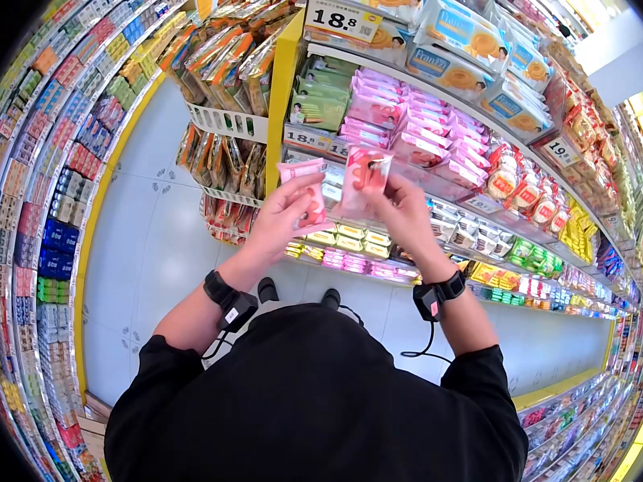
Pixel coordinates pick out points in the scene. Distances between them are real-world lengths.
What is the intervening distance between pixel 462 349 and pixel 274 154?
541mm

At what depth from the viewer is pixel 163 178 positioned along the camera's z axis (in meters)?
1.551

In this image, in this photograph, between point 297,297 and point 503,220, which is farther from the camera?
point 297,297

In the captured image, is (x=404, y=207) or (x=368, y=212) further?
(x=368, y=212)

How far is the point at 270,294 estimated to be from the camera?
1.538 m

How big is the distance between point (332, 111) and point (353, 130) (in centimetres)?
6.7

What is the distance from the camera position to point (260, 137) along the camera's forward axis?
1.586 feet

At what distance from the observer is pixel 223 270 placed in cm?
34.7

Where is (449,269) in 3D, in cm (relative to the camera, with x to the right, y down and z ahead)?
(19.0, 4.3, 33.3)

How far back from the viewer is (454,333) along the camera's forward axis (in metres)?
0.364

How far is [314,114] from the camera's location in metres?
0.411

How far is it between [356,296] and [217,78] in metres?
1.544

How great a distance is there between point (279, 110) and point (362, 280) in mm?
1388

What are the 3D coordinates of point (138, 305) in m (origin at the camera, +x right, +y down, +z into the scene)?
(-1.492, 0.501, 1.542)

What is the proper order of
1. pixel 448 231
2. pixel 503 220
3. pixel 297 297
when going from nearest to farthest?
1. pixel 503 220
2. pixel 448 231
3. pixel 297 297

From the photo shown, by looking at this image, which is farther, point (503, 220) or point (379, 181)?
point (503, 220)

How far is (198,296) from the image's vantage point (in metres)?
0.341

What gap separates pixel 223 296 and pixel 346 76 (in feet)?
1.600

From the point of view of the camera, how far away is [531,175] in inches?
17.91

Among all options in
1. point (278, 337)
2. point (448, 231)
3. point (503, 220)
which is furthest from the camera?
point (448, 231)

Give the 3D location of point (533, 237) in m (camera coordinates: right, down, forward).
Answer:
(0.673, -0.017, 0.576)

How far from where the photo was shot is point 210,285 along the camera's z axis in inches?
13.43

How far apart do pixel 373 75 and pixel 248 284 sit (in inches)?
18.57
